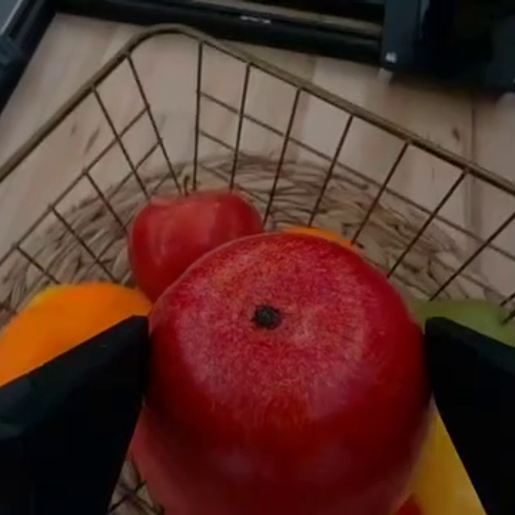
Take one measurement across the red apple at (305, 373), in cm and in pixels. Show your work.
Physical size ~ 5.8 cm
Edges: (152, 373), (425, 373)
Size in pixels = 425 - 152 = 273 px
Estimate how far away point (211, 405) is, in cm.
8.9
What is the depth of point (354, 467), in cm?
8.8
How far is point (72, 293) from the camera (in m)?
0.17
